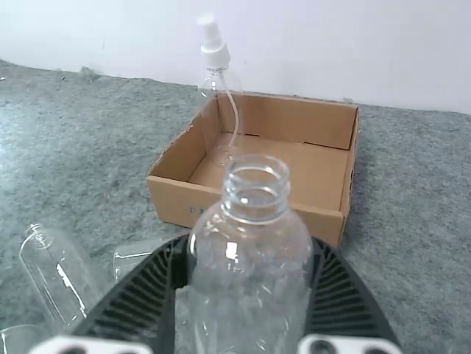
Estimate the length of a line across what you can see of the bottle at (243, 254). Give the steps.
True span ≈ 4.3 cm
Edge pixels: (188, 254), (312, 254)
Span in pixels = 312 - 188 = 124 px
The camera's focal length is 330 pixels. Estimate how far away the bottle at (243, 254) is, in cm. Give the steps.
Distance from the camera = focal length · true span / span in pixels = 330 · 4.3 / 124 = 11.4 cm
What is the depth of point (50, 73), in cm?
57.4
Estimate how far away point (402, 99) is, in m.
0.427
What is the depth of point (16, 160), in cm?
39.2
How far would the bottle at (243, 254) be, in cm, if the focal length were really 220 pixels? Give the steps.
Distance from the camera = focal length · true span / span in pixels = 220 · 4.3 / 124 = 7.6 cm
